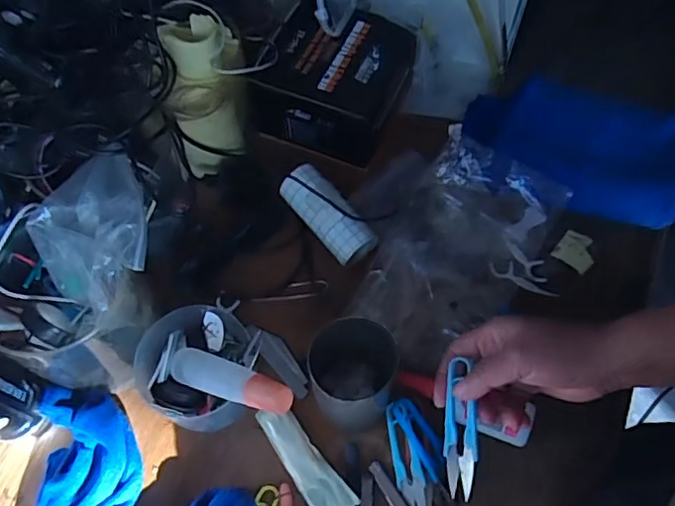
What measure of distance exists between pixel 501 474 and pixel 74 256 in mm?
384

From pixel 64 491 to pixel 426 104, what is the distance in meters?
0.522

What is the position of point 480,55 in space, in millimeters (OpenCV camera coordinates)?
(162, -222, 670)

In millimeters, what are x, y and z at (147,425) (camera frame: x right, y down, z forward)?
(-169, 153, 502)

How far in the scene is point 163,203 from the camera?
55.6 cm

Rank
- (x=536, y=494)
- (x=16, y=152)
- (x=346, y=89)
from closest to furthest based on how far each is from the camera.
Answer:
(x=536, y=494)
(x=16, y=152)
(x=346, y=89)

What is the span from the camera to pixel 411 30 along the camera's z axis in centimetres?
60.3

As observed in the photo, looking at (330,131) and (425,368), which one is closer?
(425,368)

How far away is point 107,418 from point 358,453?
20.9 centimetres

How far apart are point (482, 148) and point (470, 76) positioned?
0.174m

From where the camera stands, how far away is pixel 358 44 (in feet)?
1.977

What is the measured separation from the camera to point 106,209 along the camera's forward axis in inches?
17.94

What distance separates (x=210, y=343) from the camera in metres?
0.490

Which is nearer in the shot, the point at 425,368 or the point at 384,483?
the point at 384,483

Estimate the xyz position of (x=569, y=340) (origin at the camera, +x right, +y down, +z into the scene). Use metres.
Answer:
(0.150, 0.057, 0.371)

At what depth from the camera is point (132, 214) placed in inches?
17.97

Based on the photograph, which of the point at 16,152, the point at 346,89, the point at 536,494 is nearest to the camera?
the point at 536,494

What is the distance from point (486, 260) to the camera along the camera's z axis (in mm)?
558

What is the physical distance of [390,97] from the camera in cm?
59.4

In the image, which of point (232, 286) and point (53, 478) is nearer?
point (53, 478)

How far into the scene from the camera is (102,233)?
44.7 cm

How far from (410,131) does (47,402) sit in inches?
18.22

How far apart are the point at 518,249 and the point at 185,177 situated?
331 mm
